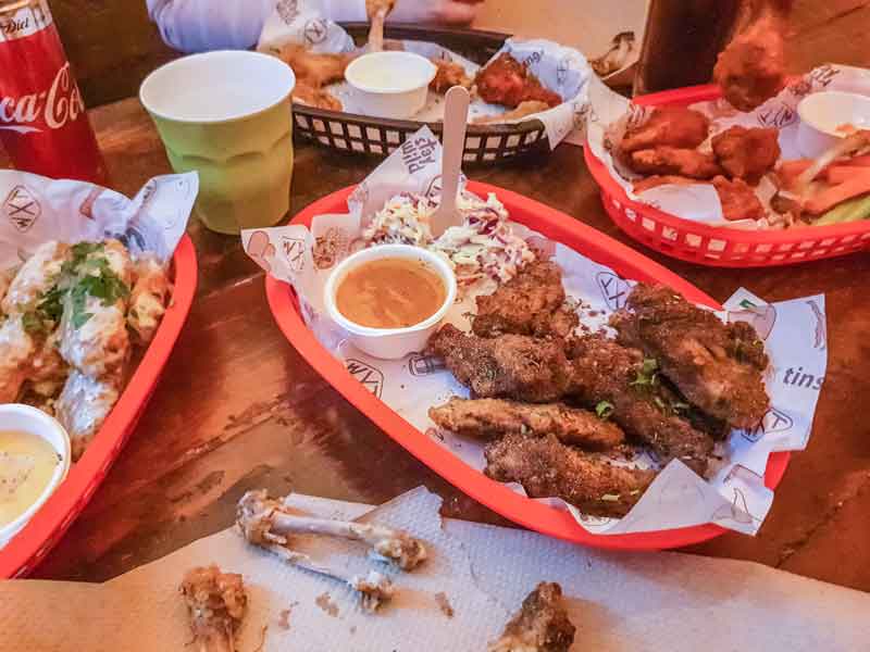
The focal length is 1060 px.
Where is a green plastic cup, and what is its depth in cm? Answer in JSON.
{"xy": [228, 134], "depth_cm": 48.0}
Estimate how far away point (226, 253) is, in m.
0.523
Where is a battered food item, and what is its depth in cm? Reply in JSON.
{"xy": [526, 421], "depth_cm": 42.5}
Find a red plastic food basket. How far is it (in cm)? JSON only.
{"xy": [448, 460], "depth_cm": 40.4}
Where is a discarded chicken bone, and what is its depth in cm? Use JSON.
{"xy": [308, 525], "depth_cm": 40.8}
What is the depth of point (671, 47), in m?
0.579
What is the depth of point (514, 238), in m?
0.519
